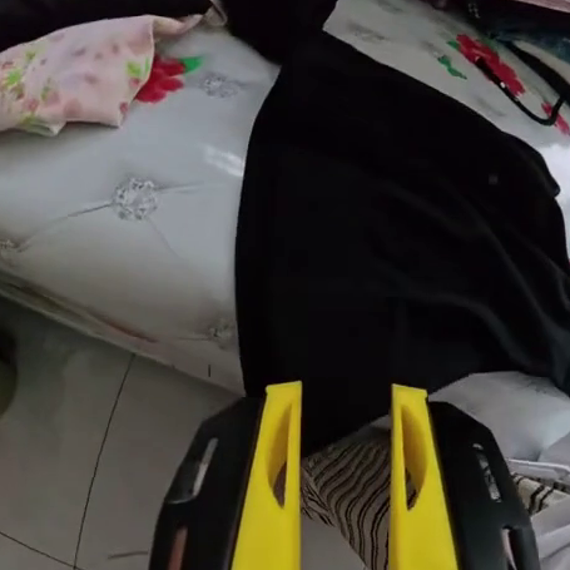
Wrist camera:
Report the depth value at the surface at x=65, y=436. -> 96.6 cm
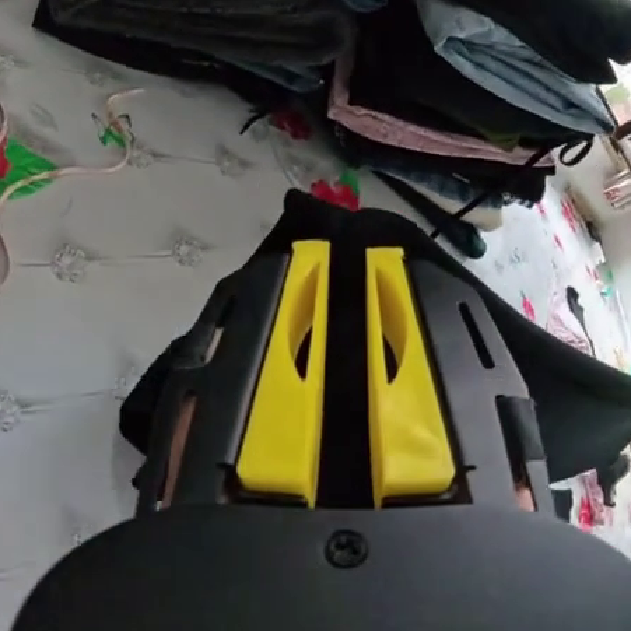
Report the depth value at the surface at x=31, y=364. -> 30.5 cm
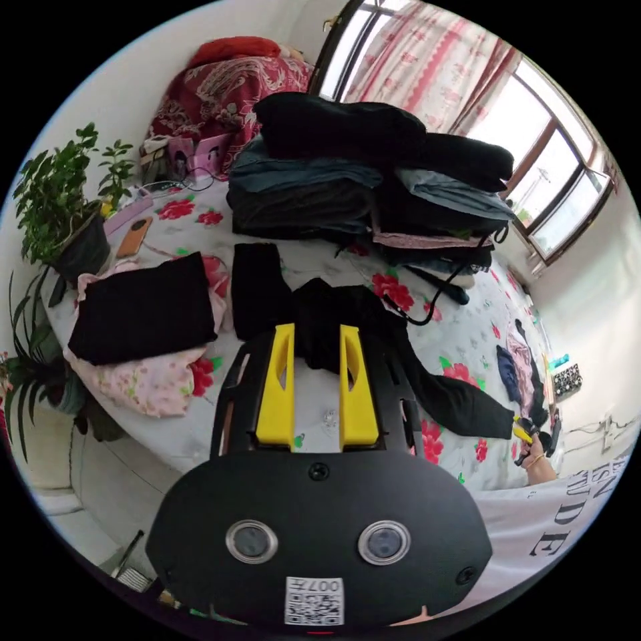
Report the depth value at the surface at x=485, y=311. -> 78.2 cm
